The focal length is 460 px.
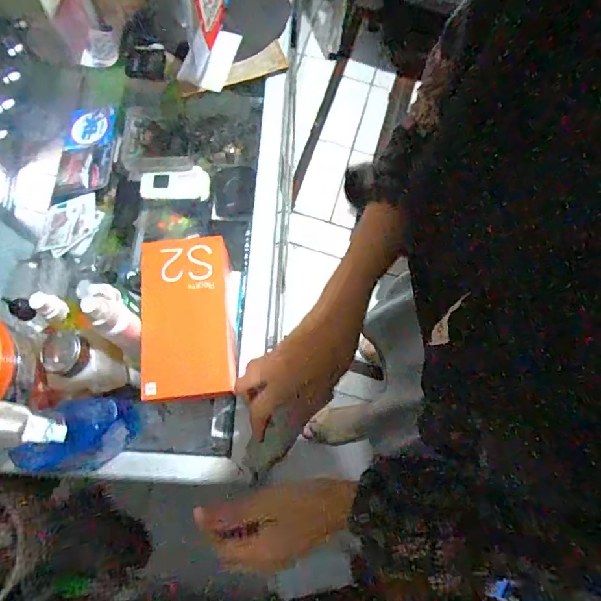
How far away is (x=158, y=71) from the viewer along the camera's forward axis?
99.5cm

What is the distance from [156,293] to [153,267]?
0.099ft

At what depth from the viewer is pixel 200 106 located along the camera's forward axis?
751 millimetres

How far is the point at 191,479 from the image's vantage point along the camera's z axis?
19.22 inches

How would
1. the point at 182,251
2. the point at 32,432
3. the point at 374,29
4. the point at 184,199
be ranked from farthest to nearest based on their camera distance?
1. the point at 374,29
2. the point at 184,199
3. the point at 182,251
4. the point at 32,432

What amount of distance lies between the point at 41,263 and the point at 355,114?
4.072ft

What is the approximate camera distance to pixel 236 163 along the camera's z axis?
2.461 ft

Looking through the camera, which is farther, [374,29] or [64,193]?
[374,29]

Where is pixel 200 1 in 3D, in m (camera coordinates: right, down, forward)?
(-0.116, -0.347, 0.519)

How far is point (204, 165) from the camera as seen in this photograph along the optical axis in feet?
2.466

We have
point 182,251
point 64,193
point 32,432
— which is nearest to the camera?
point 32,432

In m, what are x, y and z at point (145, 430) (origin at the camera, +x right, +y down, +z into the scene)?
(-0.196, 0.163, 0.583)

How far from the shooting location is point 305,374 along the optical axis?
433 mm

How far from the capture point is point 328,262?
1552mm

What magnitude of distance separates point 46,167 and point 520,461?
1.670 metres

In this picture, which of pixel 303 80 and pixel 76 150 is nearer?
pixel 76 150

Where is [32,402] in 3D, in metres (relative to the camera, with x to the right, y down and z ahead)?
(-0.257, 0.097, 0.440)

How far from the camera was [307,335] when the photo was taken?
43.3 centimetres

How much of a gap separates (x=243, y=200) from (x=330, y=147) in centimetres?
96.2

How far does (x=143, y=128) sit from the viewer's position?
745 mm

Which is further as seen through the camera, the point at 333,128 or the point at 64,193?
the point at 333,128

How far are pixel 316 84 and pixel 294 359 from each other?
5.395 ft

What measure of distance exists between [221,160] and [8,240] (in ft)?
1.437
